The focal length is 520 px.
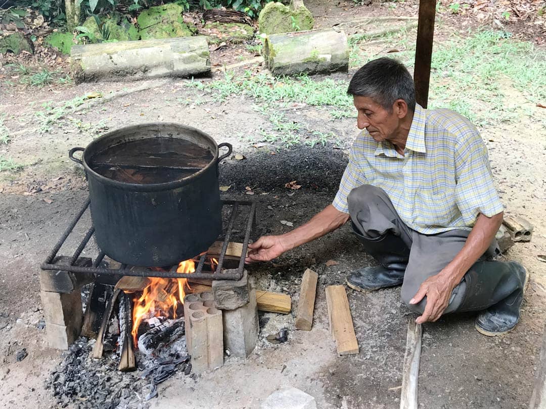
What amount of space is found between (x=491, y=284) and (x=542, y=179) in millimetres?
2249

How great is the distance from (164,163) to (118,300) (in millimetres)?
905

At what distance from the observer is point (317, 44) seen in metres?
6.96

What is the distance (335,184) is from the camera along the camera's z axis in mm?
4590

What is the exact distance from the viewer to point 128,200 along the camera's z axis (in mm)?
2457

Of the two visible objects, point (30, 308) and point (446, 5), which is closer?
point (30, 308)

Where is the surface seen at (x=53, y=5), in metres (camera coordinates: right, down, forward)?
(-3.61, -3.27, 8.55)

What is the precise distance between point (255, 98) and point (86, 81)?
2321 millimetres

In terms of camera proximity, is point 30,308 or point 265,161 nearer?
point 30,308

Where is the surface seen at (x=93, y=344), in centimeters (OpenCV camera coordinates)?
(-103, 80, 298)

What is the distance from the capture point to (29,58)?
7.88 metres

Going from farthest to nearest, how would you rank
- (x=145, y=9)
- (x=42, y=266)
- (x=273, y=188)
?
(x=145, y=9)
(x=273, y=188)
(x=42, y=266)

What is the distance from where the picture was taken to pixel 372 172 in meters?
3.18

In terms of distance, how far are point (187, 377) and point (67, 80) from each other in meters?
5.54

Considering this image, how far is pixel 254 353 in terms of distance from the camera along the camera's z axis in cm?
293

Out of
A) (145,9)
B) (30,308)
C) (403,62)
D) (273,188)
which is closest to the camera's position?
(30,308)

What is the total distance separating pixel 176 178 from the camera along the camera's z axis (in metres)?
2.65

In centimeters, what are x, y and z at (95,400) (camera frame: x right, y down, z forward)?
(-90, 100, 264)

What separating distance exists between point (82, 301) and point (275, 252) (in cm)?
125

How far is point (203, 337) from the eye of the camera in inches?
107

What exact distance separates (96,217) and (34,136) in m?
3.44

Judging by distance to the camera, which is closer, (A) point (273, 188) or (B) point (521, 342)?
(B) point (521, 342)

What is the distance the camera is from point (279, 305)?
3.14m
